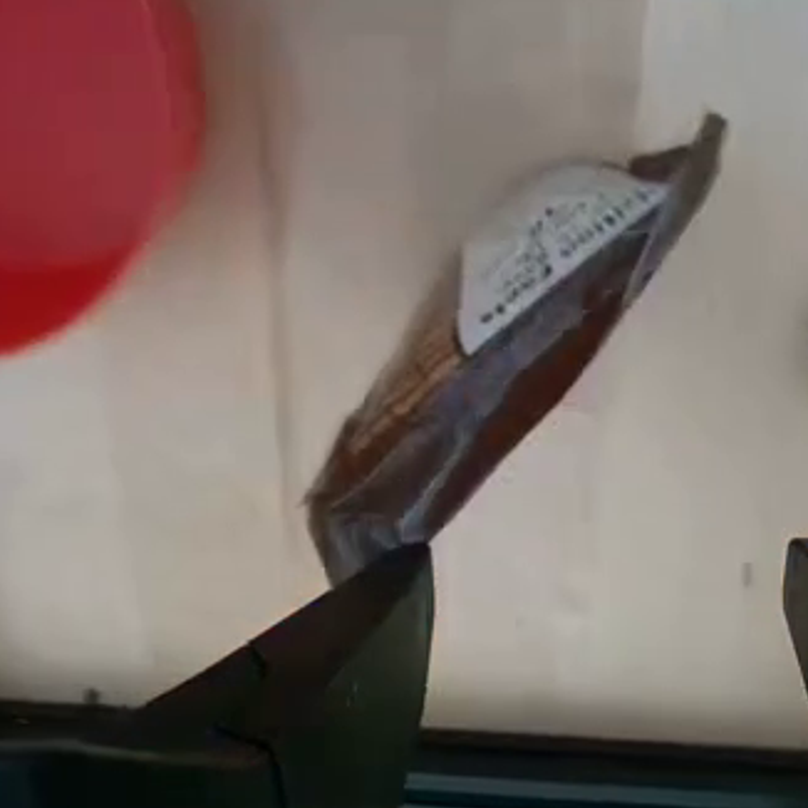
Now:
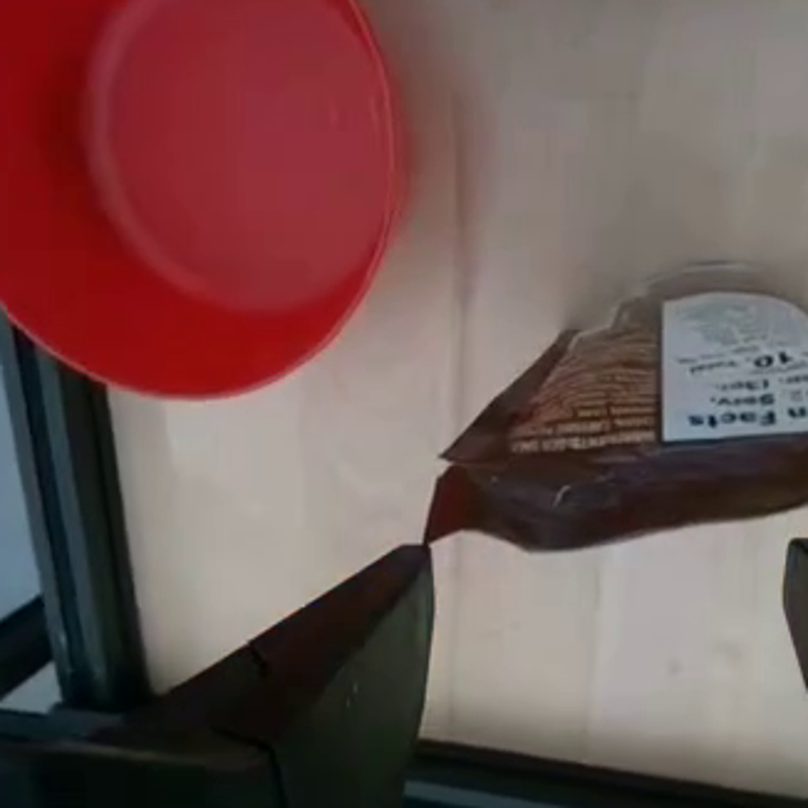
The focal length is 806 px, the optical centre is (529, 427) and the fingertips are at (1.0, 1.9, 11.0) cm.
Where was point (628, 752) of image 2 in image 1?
[474, 712]
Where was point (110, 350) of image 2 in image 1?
out of view
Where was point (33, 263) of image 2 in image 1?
out of view
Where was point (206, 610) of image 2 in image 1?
[15, 605]
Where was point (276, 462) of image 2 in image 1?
[82, 434]
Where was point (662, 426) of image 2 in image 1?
[461, 342]
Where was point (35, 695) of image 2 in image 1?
out of view
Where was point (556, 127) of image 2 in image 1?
[357, 58]
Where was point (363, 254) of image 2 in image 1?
[146, 193]
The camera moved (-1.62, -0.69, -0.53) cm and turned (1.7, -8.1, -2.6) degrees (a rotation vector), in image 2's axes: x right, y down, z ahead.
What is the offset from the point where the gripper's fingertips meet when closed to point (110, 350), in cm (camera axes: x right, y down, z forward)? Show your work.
In image 1: out of view, so can't triangulate
Depth ~ 20.2 cm
Right of the camera = (x - centre x) * depth / focal length = (110 - 529) * 20.2 / 806 = -10.5 cm
Down from the camera = (y - centre y) * depth / focal length = (350 - 427) * 20.2 / 806 = -1.9 cm
Offset = (right, down, depth) - fingertips = (-10.5, -1.9, 20.2) - (1.0, 1.9, 11.0) = (-11.5, -3.8, 9.2) cm
Would closing now pinch that exact spot? no
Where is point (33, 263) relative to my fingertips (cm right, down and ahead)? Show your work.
In image 1: out of view, so can't triangulate
Depth ~ 20.6 cm
Right of the camera = (x - centre x) * depth / focal length = (33 - 529) * 20.6 / 806 = -12.7 cm
Down from the camera = (y - centre y) * depth / focal length = (263 - 427) * 20.6 / 806 = -4.2 cm
Offset = (right, down, depth) - fingertips = (-12.7, -4.2, 20.6) - (1.0, 1.9, 11.0) = (-13.7, -6.1, 9.6) cm
Would closing now pinch that exact spot? no
